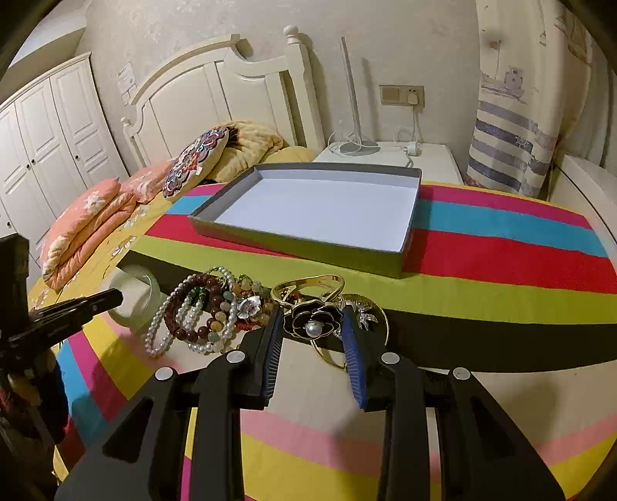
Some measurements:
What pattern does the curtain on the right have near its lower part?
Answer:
The lower part of the curtain has dark horizontal stripes on a pale background.
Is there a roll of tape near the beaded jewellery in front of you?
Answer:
Yes, a roll of tape is lying next to the beaded jewellery.
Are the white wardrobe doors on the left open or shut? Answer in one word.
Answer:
Shut
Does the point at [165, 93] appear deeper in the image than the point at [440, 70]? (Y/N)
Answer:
Y.
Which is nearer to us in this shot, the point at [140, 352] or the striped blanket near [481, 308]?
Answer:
The striped blanket near [481, 308].
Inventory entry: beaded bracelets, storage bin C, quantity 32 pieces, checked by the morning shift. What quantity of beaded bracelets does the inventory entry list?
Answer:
32 pieces
